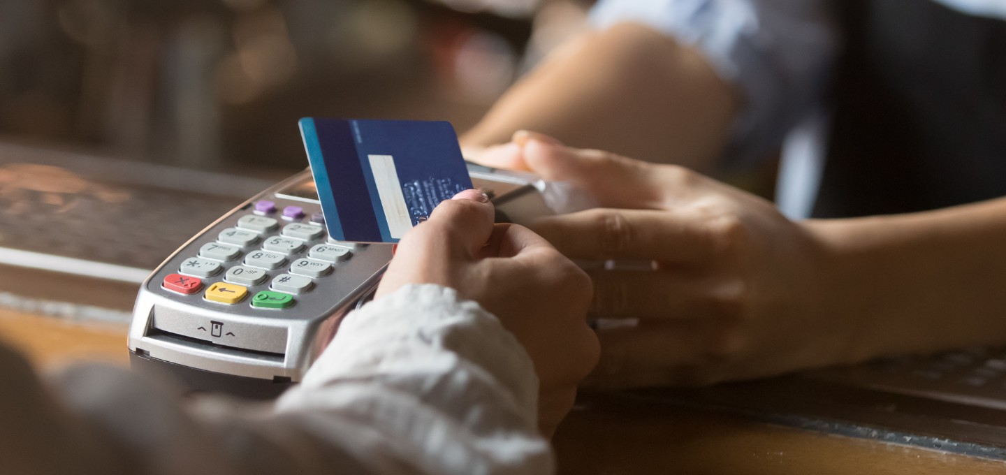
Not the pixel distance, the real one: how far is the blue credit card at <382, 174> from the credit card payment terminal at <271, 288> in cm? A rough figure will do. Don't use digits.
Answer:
Eight centimetres
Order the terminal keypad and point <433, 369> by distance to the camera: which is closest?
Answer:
Point <433, 369>
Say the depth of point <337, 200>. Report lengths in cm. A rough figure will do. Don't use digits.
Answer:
Fifty-six centimetres
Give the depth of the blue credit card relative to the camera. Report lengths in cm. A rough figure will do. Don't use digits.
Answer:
Fifty-eight centimetres
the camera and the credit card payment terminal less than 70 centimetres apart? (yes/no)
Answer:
Yes
